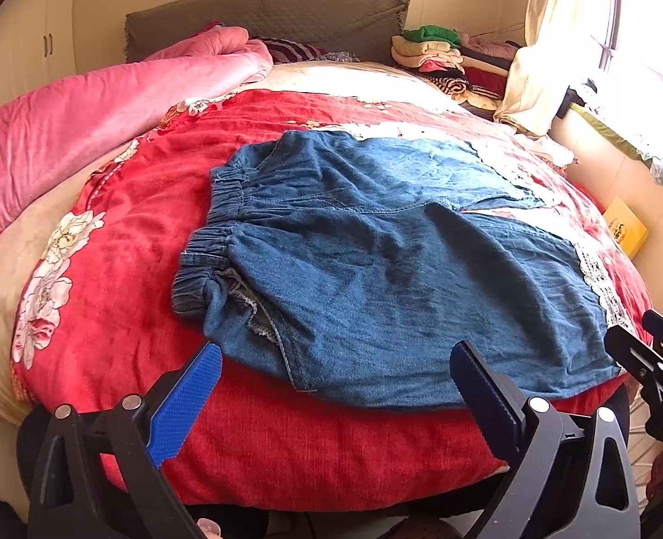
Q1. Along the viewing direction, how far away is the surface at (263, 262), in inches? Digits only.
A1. 7.5

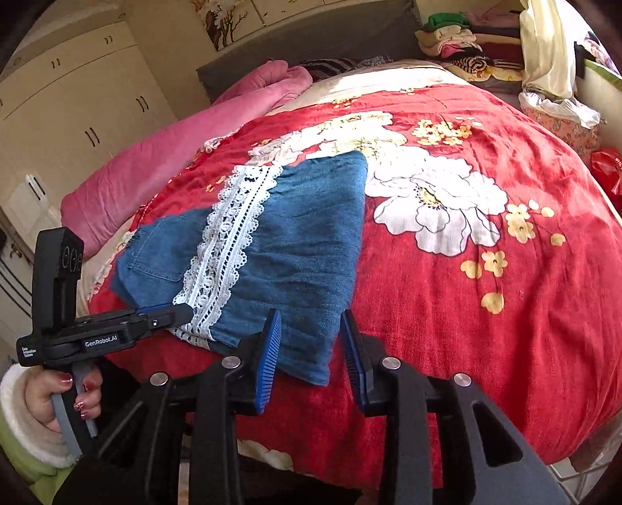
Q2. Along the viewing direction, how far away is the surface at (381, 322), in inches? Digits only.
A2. 5.8

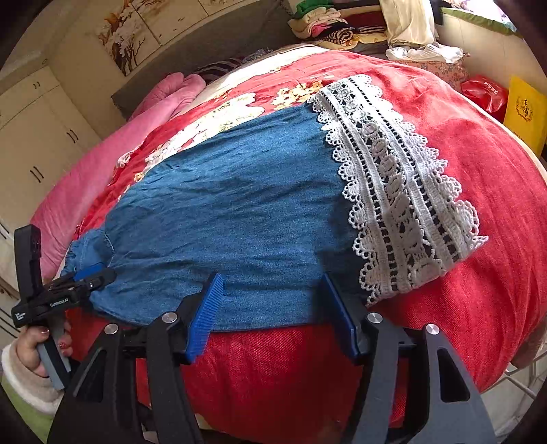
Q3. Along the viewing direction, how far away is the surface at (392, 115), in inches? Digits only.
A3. 5.2

